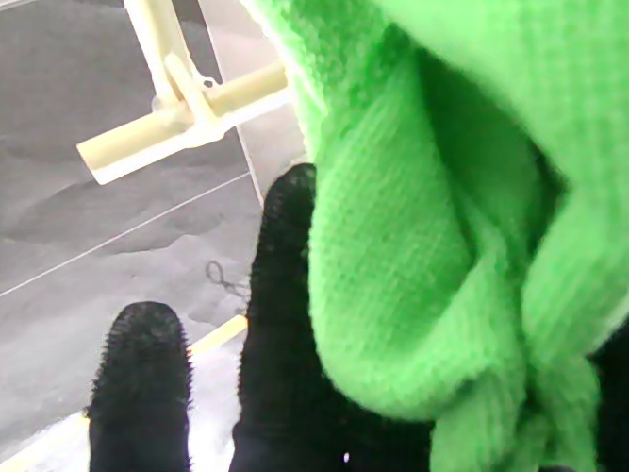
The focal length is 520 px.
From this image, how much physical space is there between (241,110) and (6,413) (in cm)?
39.7

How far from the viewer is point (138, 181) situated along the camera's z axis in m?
0.449

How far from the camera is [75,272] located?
0.454m

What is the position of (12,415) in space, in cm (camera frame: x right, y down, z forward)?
(-25.1, 15.3, 46.9)

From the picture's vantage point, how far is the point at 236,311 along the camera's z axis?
537 mm

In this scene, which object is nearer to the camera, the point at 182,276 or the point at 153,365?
the point at 153,365

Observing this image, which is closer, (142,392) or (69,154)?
(142,392)

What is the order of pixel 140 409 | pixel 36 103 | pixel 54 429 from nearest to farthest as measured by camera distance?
pixel 140 409 < pixel 36 103 < pixel 54 429

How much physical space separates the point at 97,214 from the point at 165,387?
365 mm

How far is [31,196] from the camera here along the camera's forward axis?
421 millimetres

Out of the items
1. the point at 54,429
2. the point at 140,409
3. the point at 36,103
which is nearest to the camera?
the point at 140,409

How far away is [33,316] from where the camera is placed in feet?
1.481

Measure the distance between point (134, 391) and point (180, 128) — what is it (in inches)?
4.62

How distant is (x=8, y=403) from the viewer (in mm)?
465

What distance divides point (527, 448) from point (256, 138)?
44.1cm

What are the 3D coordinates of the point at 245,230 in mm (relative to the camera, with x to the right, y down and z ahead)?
(-63, -4, 512)

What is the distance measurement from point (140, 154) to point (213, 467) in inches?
20.32

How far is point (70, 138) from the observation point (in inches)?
16.44

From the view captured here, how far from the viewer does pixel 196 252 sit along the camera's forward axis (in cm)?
49.5

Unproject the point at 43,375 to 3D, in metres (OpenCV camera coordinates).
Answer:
(-0.226, 0.119, 0.470)

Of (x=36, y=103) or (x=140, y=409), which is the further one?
(x=36, y=103)

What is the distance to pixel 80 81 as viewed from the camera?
1.338 ft

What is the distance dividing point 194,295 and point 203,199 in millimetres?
94
